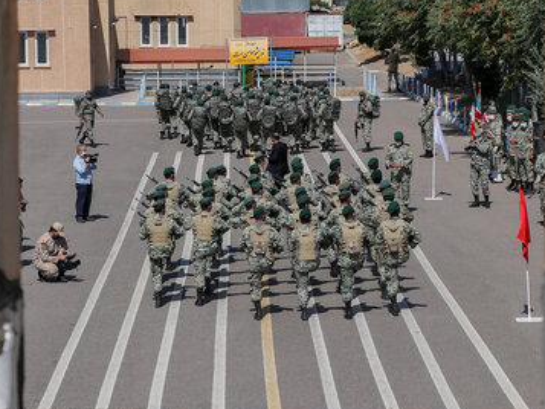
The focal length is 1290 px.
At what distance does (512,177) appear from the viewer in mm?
28422

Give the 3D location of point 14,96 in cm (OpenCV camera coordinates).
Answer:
(-74, -31, 367)

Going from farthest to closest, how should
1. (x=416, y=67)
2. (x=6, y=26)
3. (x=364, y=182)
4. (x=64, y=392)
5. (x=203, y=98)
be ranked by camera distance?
(x=416, y=67) > (x=203, y=98) > (x=364, y=182) > (x=64, y=392) > (x=6, y=26)

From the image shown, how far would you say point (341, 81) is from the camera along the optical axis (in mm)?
59626

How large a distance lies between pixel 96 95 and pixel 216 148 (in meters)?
18.4

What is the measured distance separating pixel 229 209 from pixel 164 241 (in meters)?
2.04

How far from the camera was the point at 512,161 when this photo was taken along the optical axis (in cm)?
2812

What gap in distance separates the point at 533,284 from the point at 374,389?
233 inches

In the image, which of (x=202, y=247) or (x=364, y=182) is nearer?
(x=202, y=247)

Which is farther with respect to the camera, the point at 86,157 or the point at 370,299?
the point at 86,157

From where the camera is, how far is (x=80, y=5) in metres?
49.5

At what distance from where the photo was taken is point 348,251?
1758 centimetres

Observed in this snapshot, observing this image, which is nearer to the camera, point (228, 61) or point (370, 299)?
point (370, 299)

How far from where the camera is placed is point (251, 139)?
34.2m

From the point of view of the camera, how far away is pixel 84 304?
18861 millimetres

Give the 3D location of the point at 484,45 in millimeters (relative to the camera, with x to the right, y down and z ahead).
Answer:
(5583, -4199, 34033)

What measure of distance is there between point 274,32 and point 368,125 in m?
38.6

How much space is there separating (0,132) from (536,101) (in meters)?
28.9

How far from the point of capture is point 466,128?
3966cm

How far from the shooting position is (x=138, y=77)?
187ft

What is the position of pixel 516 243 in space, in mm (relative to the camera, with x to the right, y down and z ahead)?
(4324, 688, 22967)

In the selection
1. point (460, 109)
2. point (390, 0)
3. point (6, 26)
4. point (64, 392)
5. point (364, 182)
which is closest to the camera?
point (6, 26)

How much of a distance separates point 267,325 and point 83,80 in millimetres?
34077
